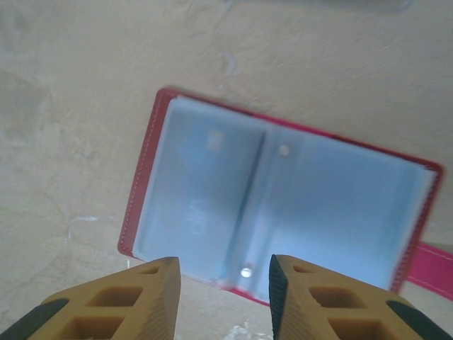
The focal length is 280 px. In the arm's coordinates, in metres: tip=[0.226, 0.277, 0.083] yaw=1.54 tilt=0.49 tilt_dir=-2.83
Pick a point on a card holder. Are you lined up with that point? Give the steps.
Card holder: at (283, 191)
Spot straight below the gripper: (247, 227)
Error right in the image ≈ 0.019 m
Error up in the image ≈ 0.021 m
Image right, in the arm's axes = (cos(yaw), sin(yaw)) = (cos(1.54), sin(1.54)) = (0.031, 1.000)
Image up, in the arm's axes = (-sin(yaw), cos(yaw)) = (-1.000, 0.031)
Move = error right · image right + error up · image up = 0.019 · (0.031, 1.000) + 0.021 · (-1.000, 0.031) = (-0.020, 0.020) m
Target = tip + move = (0.226, 0.277) + (-0.020, 0.020) = (0.206, 0.297) m
Length of the move = √((-0.020)² + 0.020²) = 0.028 m
Lined up (within 0.02 m)? 0.028 ≥ 0.02, so no
